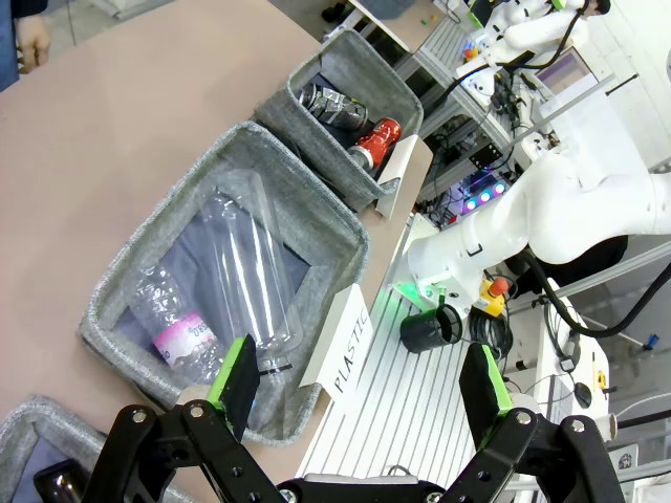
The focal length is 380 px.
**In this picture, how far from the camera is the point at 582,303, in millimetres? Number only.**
1753

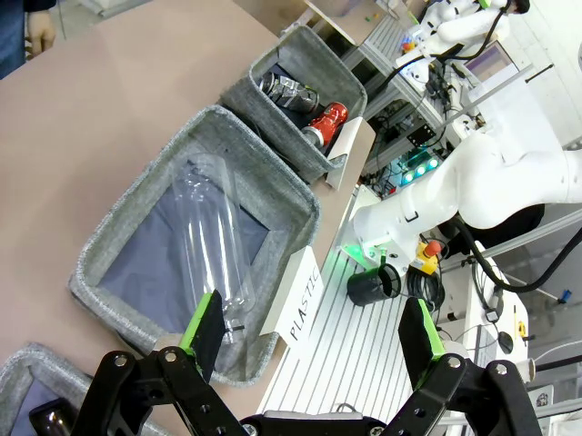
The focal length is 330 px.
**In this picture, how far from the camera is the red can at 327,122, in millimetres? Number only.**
506

